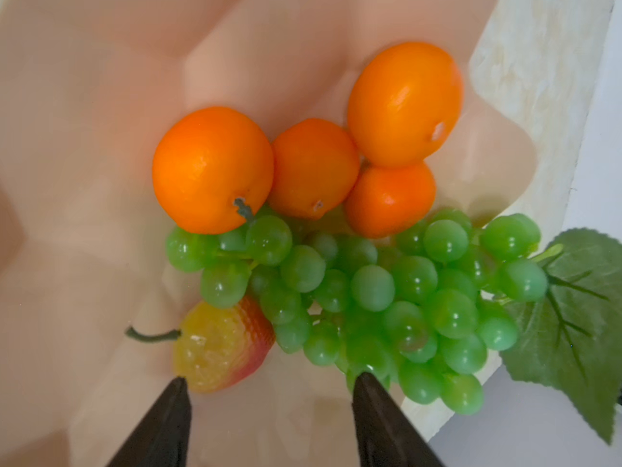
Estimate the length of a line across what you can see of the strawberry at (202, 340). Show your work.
Real size ≈ 3.5 cm
Edge pixels: (191, 309), (220, 389)
Apparent size = √((220 − 191)² + (389 − 309)²) = 85 px
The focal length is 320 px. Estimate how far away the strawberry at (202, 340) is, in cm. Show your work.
Distance = focal length × real size / apparent size = 320 × 3.5 / 85 = 13.2 cm
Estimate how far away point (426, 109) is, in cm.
11.4
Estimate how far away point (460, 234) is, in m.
0.147
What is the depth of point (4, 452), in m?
0.095
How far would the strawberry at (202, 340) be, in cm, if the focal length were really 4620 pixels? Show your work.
Distance = focal length × real size / apparent size = 4620 × 3.5 / 85 = 190.2 cm
